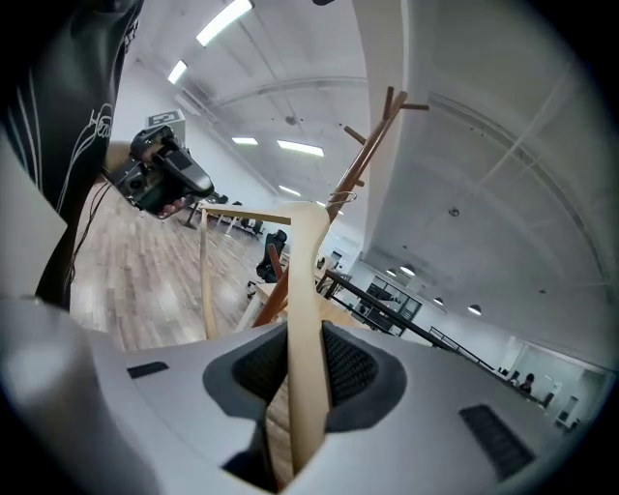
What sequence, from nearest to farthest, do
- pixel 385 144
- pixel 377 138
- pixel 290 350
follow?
1. pixel 290 350
2. pixel 377 138
3. pixel 385 144

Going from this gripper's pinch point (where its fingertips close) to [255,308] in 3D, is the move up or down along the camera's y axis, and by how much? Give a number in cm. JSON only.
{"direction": "down", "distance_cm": 33.0}

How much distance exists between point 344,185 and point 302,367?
12.29 inches

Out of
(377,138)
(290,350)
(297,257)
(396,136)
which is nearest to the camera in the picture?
(290,350)

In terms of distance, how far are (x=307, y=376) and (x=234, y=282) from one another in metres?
2.462

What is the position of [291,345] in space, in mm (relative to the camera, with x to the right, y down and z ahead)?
(-12, 67, 91)

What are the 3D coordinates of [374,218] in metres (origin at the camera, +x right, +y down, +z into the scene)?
(1.185, -0.553, 2.471)

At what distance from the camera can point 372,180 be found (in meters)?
1.487

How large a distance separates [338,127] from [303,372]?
11.498ft

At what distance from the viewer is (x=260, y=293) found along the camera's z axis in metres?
0.857

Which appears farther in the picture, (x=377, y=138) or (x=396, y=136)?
(x=396, y=136)

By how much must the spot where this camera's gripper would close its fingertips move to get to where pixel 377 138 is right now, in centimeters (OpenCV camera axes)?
(17.5, -32.5, 18.2)

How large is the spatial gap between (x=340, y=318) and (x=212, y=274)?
76.71 inches

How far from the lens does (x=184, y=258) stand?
6.006 ft

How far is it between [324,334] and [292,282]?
0.046 metres

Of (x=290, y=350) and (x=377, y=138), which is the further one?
(x=377, y=138)

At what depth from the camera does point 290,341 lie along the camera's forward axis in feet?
0.305

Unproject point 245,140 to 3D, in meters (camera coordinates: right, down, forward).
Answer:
(-1.766, -3.031, 3.319)

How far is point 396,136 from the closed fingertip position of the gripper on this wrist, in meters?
1.305

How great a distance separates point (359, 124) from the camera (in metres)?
2.132

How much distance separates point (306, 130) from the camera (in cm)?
286.2

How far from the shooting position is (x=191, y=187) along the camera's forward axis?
6.02 inches

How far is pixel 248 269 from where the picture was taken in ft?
9.938

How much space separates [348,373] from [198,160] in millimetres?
5742

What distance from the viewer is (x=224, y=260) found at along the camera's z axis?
2.741 metres
